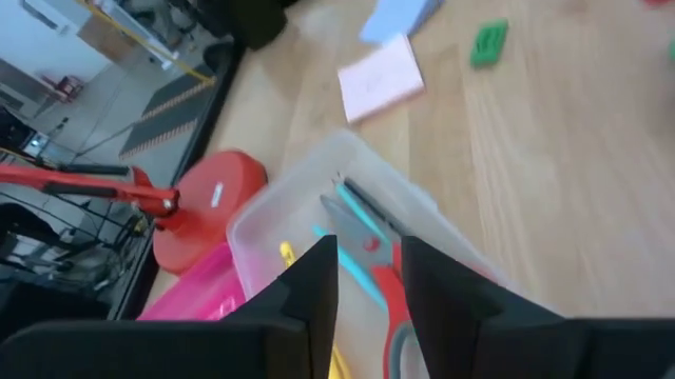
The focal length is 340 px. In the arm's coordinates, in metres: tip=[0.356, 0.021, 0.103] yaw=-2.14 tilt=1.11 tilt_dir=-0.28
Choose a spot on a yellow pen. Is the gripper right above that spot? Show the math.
Yellow pen: at (287, 253)
Where the gripper would land: (464, 338)
Offset right in the picture ≈ -0.117 m
Offset up in the picture ≈ 0.079 m
Picture right, in the arm's axes = (cos(yaw), sin(yaw)) = (cos(-2.14), sin(-2.14)) = (-0.539, -0.842)
Picture up, in the arm's axes = (-sin(yaw), cos(yaw)) = (0.842, -0.539)
Move = offset right × picture right + offset up × picture up = -0.117 × (-0.539, -0.842) + 0.079 × (0.842, -0.539) = (0.130, 0.056) m
New position = tip + move = (0.356, 0.021) + (0.130, 0.056) = (0.486, 0.077) m
Length of the move = √(0.130² + 0.056²) = 0.142 m
Lined up (within 0.02 m)? 0.142 ≥ 0.02, so no
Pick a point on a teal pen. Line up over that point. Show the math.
Teal pen: at (357, 272)
Where the gripper would land: (464, 338)
Offset right in the picture ≈ -0.058 m
Offset up in the picture ≈ 0.050 m
Picture right, in the arm's axes = (cos(yaw), sin(yaw)) = (cos(-2.14), sin(-2.14)) = (-0.539, -0.842)
Picture up, in the arm's axes = (-sin(yaw), cos(yaw)) = (0.842, -0.539)
Move = offset right × picture right + offset up × picture up = -0.058 × (-0.539, -0.842) + 0.050 × (0.842, -0.539) = (0.073, 0.022) m
New position = tip + move = (0.356, 0.021) + (0.073, 0.022) = (0.429, 0.043) m
Length of the move = √(0.073² + 0.022²) = 0.076 m
Lined up already (within 0.02 m)? 0.076 ≥ 0.02, so no
